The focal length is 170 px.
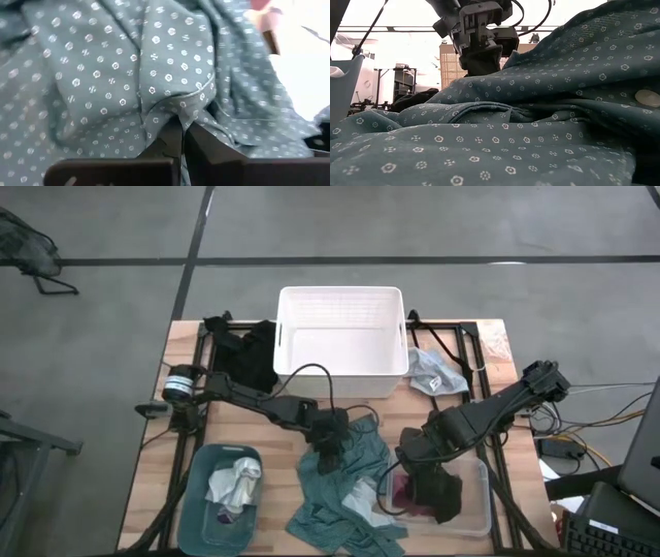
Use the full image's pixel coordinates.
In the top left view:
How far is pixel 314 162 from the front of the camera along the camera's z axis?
0.035 m

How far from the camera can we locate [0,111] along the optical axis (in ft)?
0.347

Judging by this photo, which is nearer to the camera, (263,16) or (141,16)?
(141,16)

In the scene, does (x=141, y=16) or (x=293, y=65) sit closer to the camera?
(x=141, y=16)

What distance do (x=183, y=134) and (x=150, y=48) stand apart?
0.053m

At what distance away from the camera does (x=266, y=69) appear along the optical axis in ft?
0.381

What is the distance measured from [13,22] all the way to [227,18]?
0.474ft

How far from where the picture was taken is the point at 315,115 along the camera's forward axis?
14.7 centimetres

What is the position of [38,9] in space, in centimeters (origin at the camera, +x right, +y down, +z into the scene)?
(-8.4, -5.6, 10.9)

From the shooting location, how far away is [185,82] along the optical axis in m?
0.096

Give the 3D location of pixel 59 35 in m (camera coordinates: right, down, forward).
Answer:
(-0.070, -0.038, 0.108)

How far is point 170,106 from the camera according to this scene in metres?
0.095

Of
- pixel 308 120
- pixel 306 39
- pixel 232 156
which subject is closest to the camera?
pixel 232 156

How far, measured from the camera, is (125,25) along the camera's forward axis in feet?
0.355

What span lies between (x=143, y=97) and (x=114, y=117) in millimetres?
25

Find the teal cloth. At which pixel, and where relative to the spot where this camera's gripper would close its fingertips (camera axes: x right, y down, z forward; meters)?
(177, 105), offset (-0.004, -0.013, -0.016)

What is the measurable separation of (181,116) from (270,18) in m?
0.233

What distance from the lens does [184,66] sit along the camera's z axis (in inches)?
3.94
